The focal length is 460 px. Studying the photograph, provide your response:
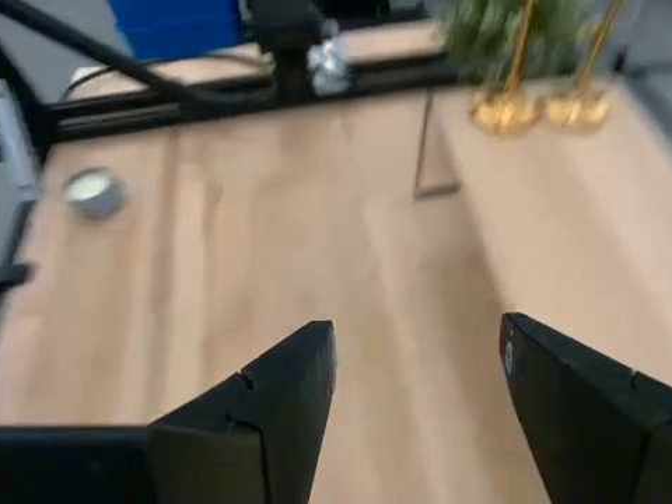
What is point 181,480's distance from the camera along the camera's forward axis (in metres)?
0.04

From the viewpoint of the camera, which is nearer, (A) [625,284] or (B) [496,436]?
(A) [625,284]

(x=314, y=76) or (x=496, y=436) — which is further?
(x=314, y=76)

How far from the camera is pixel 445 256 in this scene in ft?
1.72

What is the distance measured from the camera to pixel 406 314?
1.595ft

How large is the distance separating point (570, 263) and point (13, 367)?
0.55 meters

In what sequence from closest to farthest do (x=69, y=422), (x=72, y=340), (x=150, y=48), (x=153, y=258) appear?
(x=69, y=422) → (x=72, y=340) → (x=153, y=258) → (x=150, y=48)

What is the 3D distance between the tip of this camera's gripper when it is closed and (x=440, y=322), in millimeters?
385

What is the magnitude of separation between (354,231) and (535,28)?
1.021 ft

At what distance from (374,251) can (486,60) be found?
0.859 ft

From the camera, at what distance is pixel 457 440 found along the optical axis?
1.335 feet

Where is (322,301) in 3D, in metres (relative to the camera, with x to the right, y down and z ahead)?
(-0.013, 0.055, 0.505)

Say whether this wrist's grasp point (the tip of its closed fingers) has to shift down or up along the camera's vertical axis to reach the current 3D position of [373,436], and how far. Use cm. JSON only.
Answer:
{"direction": "down", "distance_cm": 15.1}

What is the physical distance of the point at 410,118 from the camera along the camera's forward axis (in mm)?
671

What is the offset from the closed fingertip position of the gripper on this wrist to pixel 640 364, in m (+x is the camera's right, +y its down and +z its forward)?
(0.182, 0.055, 0.175)

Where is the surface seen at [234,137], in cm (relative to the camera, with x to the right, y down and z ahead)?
(-14.6, -16.6, 67.6)

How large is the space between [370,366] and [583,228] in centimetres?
23.7

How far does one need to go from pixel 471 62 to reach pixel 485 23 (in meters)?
0.04

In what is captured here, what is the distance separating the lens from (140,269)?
1.812 feet

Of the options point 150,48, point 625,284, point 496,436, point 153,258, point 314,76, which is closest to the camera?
point 625,284

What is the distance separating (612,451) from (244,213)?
556 mm

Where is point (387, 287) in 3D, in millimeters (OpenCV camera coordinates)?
(58, 40, 507)

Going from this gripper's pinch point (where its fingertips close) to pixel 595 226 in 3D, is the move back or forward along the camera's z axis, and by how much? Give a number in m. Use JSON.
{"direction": "forward", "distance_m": 0.242}

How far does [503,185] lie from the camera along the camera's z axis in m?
0.38

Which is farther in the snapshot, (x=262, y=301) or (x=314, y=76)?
(x=314, y=76)

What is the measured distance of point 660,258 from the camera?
12.86 inches

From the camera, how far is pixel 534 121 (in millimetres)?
422
